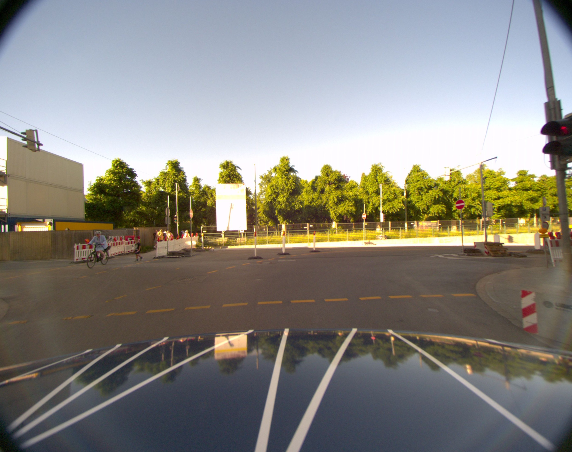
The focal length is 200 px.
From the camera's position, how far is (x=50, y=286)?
6845 millimetres

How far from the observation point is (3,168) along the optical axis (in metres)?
14.3

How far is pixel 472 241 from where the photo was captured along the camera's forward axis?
2253 centimetres

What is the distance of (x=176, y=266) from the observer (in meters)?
9.71

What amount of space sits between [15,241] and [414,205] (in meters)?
42.8

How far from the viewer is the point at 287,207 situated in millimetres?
25983

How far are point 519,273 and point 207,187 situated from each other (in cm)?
4064

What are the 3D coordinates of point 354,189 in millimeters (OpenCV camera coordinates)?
(11761, -6782, 35140)

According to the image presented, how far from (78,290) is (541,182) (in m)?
61.4

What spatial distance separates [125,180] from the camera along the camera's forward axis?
24.6m

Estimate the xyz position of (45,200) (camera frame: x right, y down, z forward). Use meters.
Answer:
(-20.36, -2.37, 16.93)

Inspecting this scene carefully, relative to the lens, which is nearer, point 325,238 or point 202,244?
point 202,244

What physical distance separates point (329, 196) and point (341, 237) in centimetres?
886

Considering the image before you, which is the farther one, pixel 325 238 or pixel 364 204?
pixel 364 204

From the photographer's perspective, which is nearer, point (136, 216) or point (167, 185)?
point (167, 185)

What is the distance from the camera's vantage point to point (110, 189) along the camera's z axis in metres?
22.9

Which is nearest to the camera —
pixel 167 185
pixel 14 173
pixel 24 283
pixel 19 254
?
pixel 24 283

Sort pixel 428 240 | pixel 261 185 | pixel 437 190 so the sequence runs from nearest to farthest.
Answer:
1. pixel 428 240
2. pixel 437 190
3. pixel 261 185

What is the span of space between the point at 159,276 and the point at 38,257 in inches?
537

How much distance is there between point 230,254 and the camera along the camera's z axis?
1524cm

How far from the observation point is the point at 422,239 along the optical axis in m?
22.1

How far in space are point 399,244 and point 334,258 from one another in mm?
12415

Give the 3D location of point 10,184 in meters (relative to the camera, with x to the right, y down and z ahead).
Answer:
(-20.18, -3.18, 14.67)
